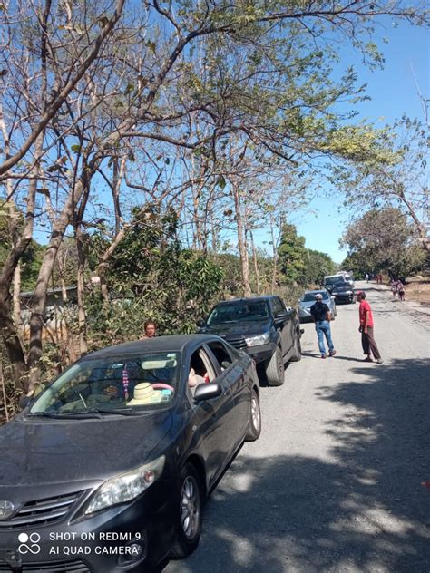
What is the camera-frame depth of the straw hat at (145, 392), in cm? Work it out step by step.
Opposite edges: (126, 403), (160, 401)
Real size parallel to the image plane ≈ 28.6 cm
Apparent size = √((160 − 126)² + (403 − 401)²) = 34 px
Focal length ≈ 460 px
Depth = focal length × real size ÷ apparent size = 460 × 28.6 ÷ 34 = 386.9 cm
